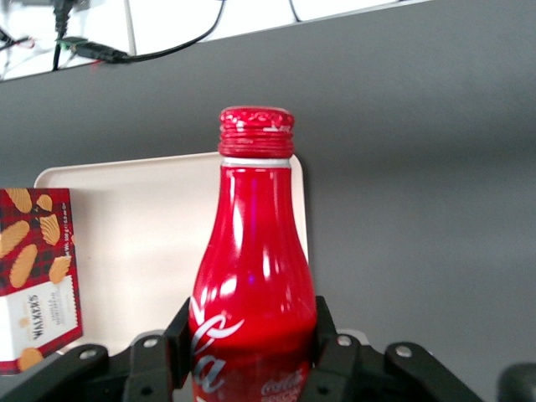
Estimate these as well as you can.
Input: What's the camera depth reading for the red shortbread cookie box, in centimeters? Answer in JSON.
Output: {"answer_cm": 37.6}
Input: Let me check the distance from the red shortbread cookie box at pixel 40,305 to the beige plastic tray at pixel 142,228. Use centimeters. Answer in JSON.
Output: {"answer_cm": 14.3}
